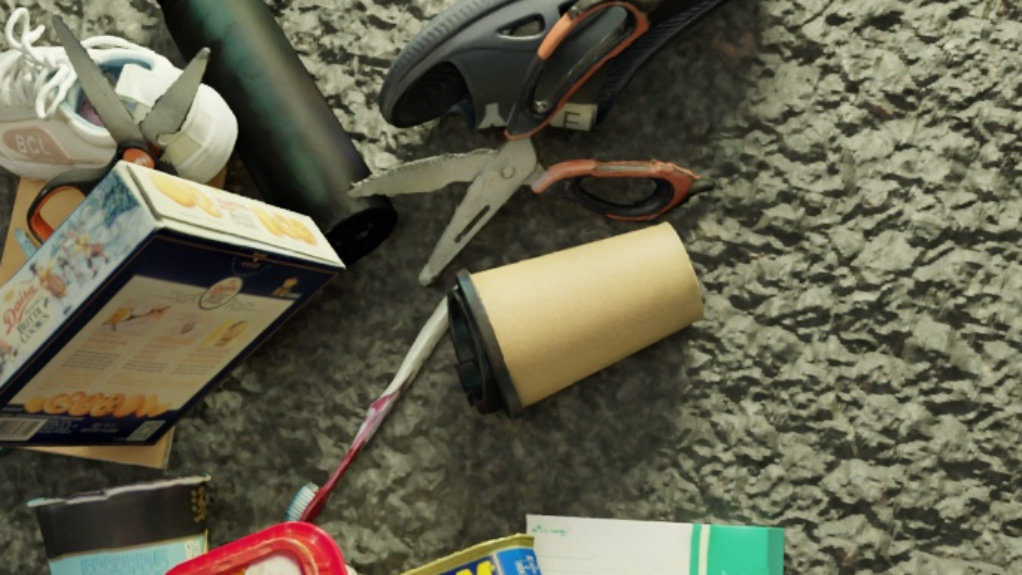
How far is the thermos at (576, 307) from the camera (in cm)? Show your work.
Edge pixels: (454, 349), (701, 289)
Actual span parallel to the image plane: about 14.7 cm
Span in pixels = sqrt((701 - 454)^2 + (349 - 289)^2) = 254 px
Focal length: about 1370 px
Distance = focal length * actual span / span in pixels = 1370 * 14.7 / 254 = 79.3 cm
